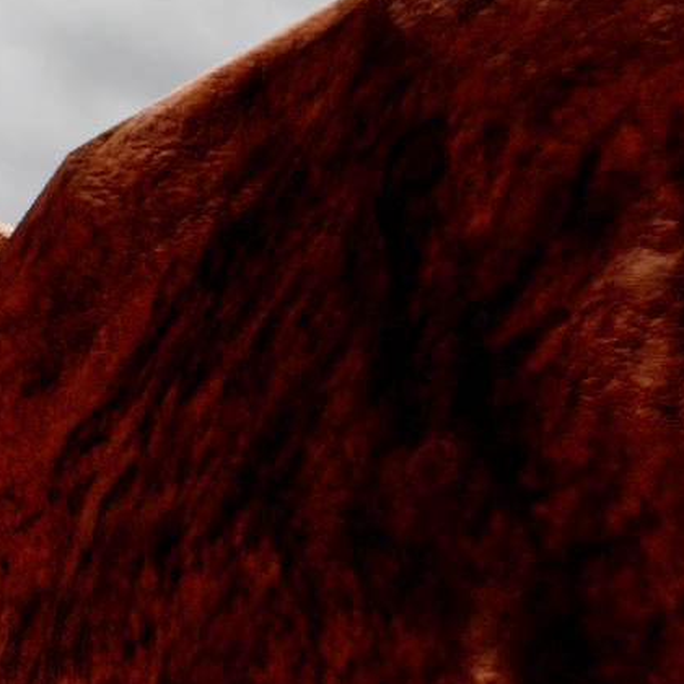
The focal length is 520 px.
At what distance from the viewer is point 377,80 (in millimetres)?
2344

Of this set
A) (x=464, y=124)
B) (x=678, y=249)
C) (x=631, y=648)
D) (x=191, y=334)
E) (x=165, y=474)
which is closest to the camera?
(x=631, y=648)

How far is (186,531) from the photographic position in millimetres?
2203

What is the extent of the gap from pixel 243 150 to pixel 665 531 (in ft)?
7.85

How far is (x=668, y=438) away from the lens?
1375 millimetres

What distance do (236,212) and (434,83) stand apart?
1.09 meters

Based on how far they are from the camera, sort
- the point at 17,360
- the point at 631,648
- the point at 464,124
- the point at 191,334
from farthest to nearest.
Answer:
the point at 17,360
the point at 191,334
the point at 464,124
the point at 631,648

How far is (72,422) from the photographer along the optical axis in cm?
275

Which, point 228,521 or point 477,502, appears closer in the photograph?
point 477,502

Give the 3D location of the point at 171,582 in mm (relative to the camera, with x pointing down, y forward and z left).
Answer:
(997, 2182, 713)

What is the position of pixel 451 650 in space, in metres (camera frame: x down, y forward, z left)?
(0.86, 1.49, -0.30)

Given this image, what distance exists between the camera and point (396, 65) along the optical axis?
228 cm

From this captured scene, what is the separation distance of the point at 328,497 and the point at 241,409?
577 millimetres

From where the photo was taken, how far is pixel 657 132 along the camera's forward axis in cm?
161

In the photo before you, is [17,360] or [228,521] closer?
[228,521]

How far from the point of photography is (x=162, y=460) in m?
2.39

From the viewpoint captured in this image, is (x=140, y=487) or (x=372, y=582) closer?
(x=372, y=582)

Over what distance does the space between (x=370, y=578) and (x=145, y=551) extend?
1163mm

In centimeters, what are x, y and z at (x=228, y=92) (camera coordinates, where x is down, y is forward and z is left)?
(-132, 269, 60)

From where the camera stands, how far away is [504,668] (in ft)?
4.69

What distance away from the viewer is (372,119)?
2266mm

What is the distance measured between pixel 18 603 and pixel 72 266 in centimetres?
215

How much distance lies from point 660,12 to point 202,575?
8.46 feet
